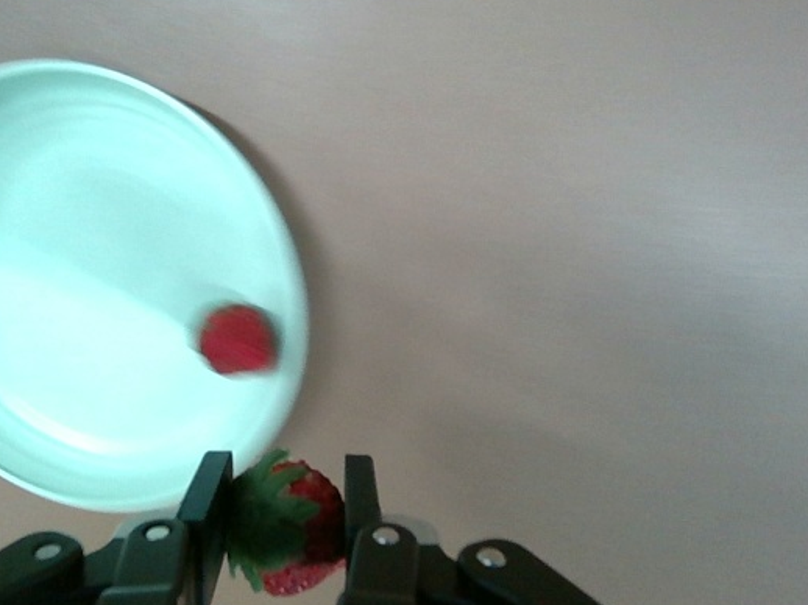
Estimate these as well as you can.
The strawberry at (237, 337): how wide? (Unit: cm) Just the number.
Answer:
3.2
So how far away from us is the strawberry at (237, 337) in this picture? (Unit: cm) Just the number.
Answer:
24.7
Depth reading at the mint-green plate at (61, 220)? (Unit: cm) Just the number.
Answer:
27.1
